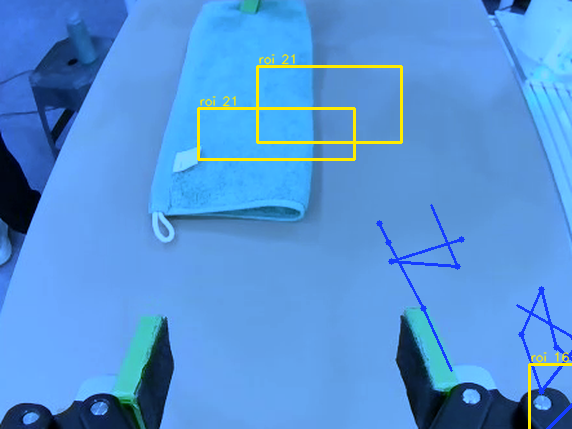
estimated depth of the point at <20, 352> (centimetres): 39.3
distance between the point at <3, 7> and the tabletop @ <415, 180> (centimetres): 299.2
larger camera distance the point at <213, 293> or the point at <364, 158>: point at <364, 158>
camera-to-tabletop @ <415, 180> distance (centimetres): 50.1
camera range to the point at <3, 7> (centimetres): 239.2
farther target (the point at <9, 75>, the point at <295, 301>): point at <9, 75>
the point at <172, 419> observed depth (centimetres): 36.5
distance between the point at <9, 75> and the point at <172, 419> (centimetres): 224.2
